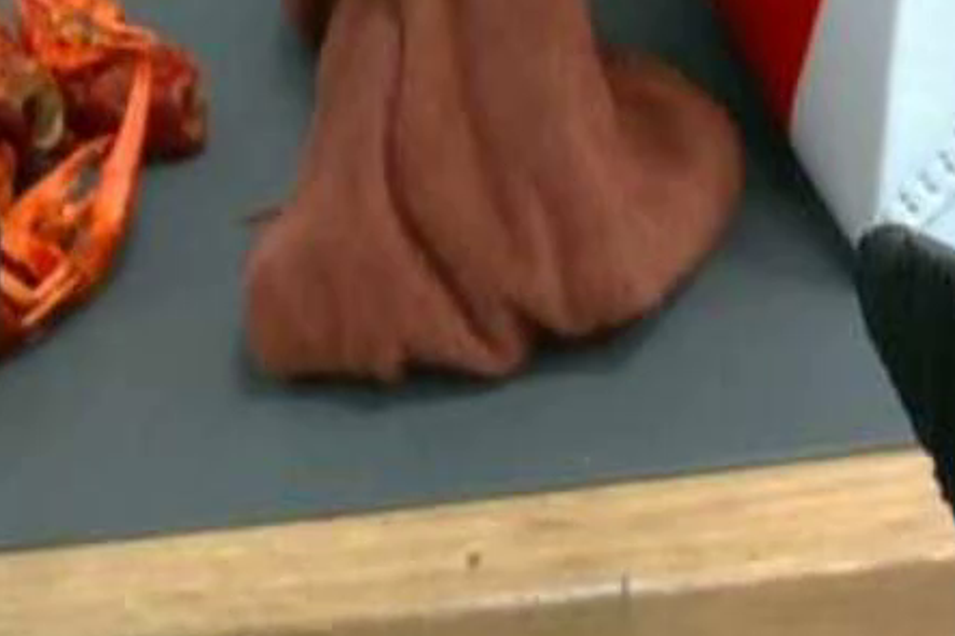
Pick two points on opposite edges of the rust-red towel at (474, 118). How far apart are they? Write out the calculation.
True span ≈ 11.3 cm
Edges: (310, 115), (735, 125)
Apparent span = √((735 − 310)² + (125 − 115)²) = 425 px
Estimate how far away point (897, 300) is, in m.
0.114
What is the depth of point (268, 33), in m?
0.415
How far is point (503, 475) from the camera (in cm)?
22.4
